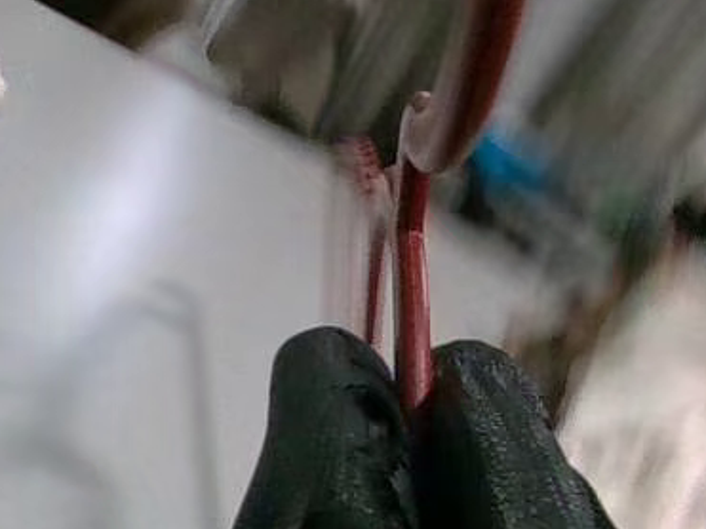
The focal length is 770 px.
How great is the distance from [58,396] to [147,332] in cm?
7.9

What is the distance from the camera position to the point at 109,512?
236 millimetres

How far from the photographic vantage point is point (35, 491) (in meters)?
0.225

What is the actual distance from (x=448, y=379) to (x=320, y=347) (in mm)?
14

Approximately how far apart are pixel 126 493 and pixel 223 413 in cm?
8.1

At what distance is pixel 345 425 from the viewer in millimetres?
68

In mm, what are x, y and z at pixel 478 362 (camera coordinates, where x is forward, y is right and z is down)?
(84, 14, 11)

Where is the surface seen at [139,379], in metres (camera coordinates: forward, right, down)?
(0.310, -0.086, 0.047)

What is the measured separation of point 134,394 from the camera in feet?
0.979

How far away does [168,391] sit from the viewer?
315 millimetres

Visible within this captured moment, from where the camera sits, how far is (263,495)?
6.4 cm

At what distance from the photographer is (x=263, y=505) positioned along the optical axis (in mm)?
64

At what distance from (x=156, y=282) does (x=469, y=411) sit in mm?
337

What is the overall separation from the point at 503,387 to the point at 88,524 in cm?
18.8

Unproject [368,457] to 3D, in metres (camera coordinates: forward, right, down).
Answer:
(0.064, 0.001, 0.016)

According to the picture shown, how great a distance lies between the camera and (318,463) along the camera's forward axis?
6.3cm

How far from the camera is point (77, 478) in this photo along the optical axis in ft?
0.787
